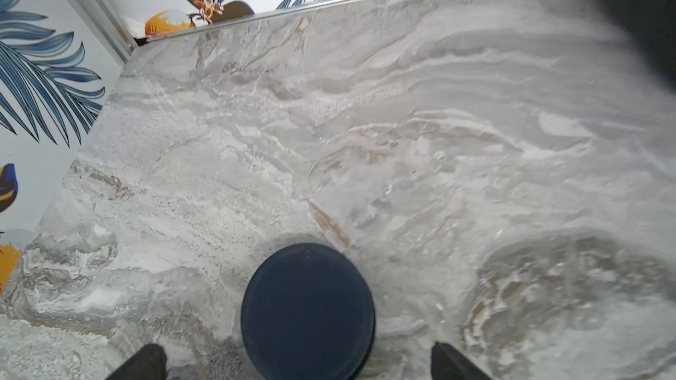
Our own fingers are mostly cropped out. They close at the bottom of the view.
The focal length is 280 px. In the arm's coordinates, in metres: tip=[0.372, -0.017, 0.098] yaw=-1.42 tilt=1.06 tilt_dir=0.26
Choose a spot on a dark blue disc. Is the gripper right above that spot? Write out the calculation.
Dark blue disc: at (307, 319)
Going straight down, the gripper lands at: (321, 374)
Error right in the picture ≈ -0.007 m
Error up in the picture ≈ 0.025 m
Picture right, in the arm's axes = (cos(yaw), sin(yaw)) = (cos(-1.42), sin(-1.42)) = (0.150, -0.989)
Picture up, in the arm's axes = (-sin(yaw), cos(yaw)) = (0.989, 0.150)
Move = error right * picture right + error up * picture up = -0.007 * (0.150, -0.989) + 0.025 * (0.989, 0.150) = (0.024, 0.011) m
Goal = tip + move = (0.372, -0.017) + (0.024, 0.011) = (0.396, -0.006) m
Distance to move = sqrt(0.024^2 + 0.011^2) = 0.026 m
Lined up (within 0.02 m)? 0.026 >= 0.02, so no
